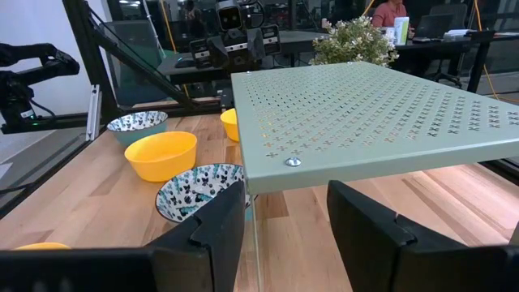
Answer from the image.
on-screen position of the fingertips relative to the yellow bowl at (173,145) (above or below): below
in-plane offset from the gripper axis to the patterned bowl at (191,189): 10.6 cm left; 12.0 cm down
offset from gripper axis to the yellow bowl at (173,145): 18.3 cm left; 11.9 cm down
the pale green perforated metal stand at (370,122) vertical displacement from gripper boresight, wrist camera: 0.1 cm up
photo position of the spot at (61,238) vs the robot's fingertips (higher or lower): lower
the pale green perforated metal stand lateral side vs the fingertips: right
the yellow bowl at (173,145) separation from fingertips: 43.3 cm
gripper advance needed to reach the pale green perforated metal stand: 10.6 cm
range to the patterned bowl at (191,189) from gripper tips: 26.4 cm
